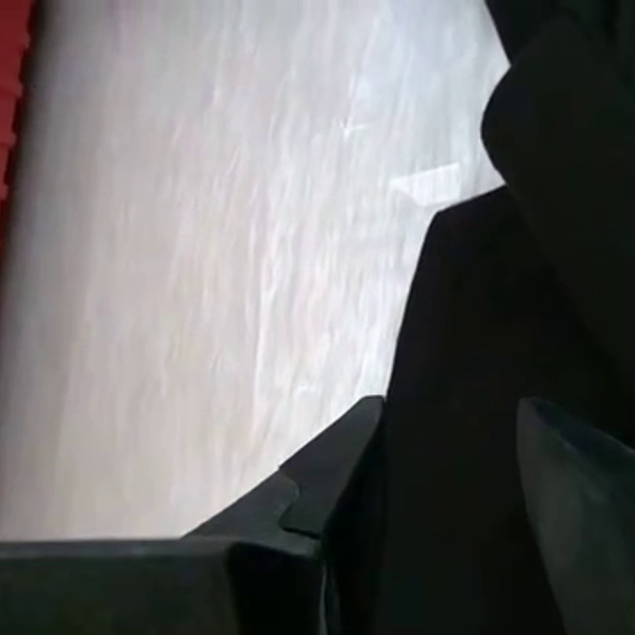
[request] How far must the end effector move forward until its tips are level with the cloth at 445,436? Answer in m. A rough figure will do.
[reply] Along the tool axis, the cloth at 445,436 sits beyond the tool tip by 0.06m.
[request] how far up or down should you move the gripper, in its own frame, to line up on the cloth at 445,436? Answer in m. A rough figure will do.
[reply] The up/down offset of the cloth at 445,436 from the tool axis, in gripper coordinates, is 0.04m down.
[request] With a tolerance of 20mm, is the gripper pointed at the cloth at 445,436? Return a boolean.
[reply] False
